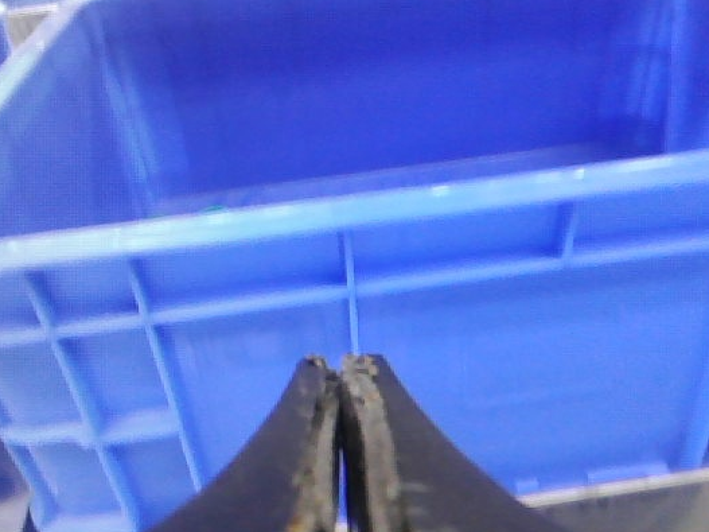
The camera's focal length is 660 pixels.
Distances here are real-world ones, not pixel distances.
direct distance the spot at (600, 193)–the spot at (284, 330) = 11cm
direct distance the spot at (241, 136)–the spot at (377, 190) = 11cm
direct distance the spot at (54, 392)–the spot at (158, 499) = 7cm
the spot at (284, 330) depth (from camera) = 22cm
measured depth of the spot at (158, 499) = 26cm
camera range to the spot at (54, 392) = 22cm
